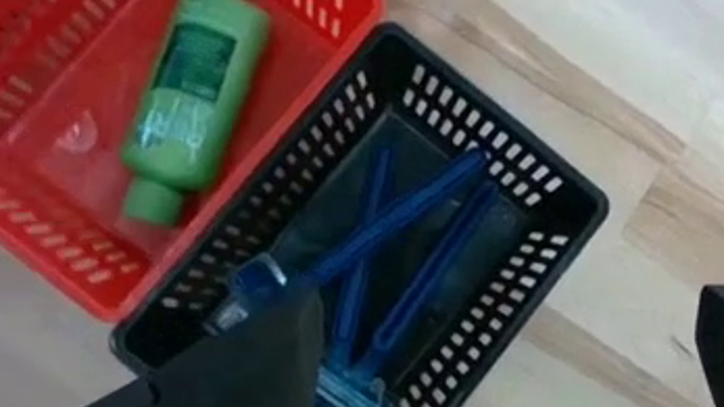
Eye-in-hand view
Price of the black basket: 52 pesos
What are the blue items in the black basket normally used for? They are razors, normally used for shaving hair.
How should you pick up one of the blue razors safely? Grip it by the handle and keep clear of the blade end.
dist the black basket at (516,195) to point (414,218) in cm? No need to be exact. Between the black basket at (516,195) and point (414,218), the distance is 5cm.
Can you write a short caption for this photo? Blue razors in a black basket beside a green bottle in a red basket.
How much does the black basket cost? 52 pesos
